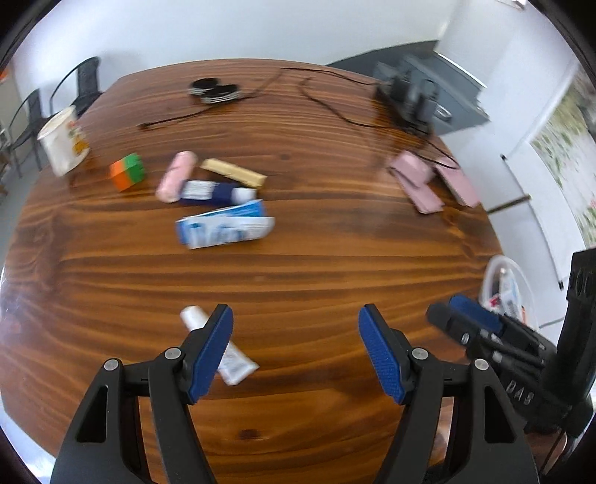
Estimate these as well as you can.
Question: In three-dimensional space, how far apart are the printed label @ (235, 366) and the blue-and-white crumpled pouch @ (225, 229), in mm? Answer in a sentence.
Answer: The printed label @ (235, 366) and the blue-and-white crumpled pouch @ (225, 229) sit about 128mm from each other.

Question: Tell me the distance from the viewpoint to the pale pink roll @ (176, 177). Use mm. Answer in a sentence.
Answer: The depth of the pale pink roll @ (176, 177) is 241mm.

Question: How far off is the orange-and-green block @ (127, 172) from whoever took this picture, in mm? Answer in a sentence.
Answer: The orange-and-green block @ (127, 172) sits 232mm from the camera.

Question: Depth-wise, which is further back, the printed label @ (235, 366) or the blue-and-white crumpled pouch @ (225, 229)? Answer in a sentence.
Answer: In terms of distance to the camera, between the printed label @ (235, 366) and the blue-and-white crumpled pouch @ (225, 229) the larger belongs to the blue-and-white crumpled pouch.

